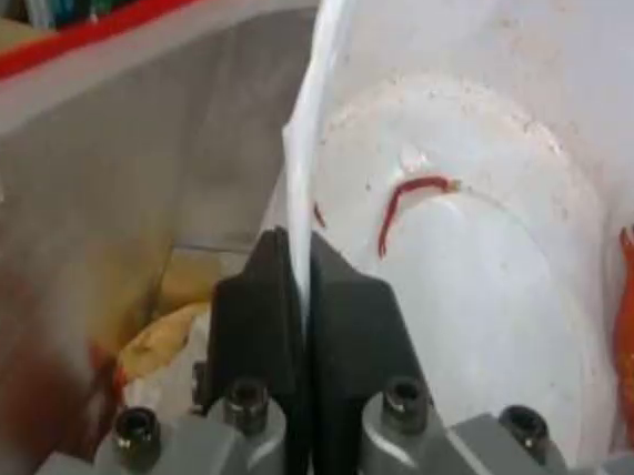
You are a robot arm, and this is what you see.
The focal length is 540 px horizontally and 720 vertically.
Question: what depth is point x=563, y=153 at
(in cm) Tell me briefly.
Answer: Approximately 23.2cm.

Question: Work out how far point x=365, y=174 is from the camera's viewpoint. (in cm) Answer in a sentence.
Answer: It's about 20.6cm away.

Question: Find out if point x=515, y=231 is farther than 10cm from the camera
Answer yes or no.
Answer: Yes.

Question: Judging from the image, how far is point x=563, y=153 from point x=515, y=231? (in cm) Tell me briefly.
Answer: Close to 3.3cm.

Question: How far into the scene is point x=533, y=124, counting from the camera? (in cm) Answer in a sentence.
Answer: The camera is 23.0cm from point x=533, y=124.

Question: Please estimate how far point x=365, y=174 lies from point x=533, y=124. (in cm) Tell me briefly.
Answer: Roughly 7.4cm.

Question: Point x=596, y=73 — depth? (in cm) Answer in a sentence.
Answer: The depth is 22.1cm.

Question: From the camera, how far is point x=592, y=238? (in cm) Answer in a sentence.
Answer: It's about 23.0cm away.

